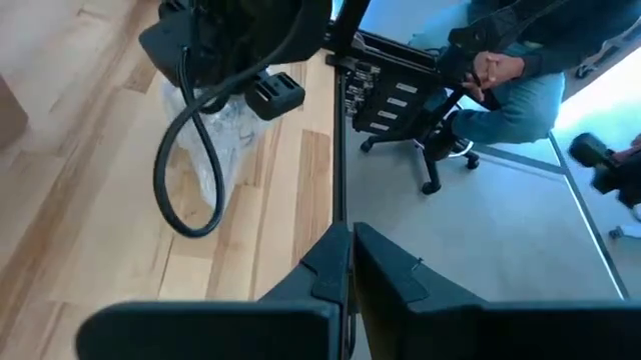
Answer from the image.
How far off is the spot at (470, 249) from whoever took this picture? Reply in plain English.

Somewhere near 1.49 m.

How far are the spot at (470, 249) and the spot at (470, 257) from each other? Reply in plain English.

Best guess: 0.04 m.

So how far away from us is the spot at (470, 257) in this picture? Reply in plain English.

The spot at (470, 257) sits about 1.47 m away.

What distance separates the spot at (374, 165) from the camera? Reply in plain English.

I'd say 1.58 m.

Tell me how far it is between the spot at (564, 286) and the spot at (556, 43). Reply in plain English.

Looks like 1.17 m.

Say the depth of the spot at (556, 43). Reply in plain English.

Estimated at 1.02 m.

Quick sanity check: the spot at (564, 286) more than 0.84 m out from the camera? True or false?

true

